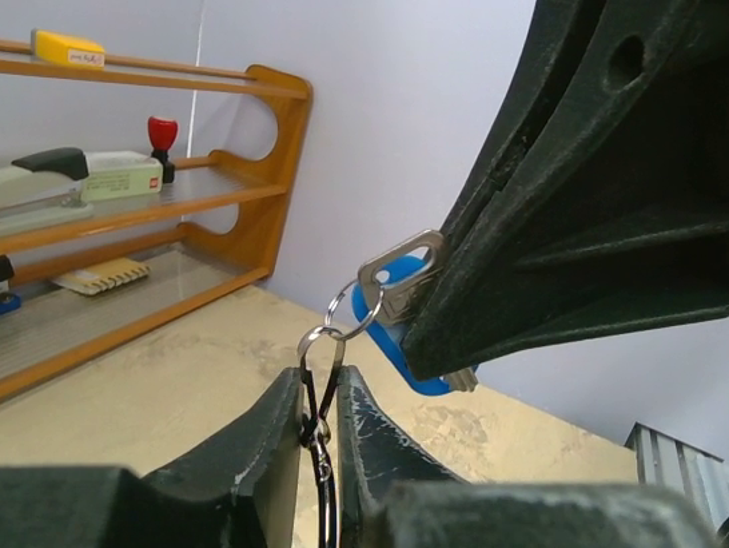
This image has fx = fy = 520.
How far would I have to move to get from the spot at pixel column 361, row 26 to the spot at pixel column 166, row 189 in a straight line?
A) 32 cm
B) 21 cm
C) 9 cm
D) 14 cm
A
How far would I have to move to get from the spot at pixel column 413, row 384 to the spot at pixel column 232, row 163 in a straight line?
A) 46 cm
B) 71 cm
B
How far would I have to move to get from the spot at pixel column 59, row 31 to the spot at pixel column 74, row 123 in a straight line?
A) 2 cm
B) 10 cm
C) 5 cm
B
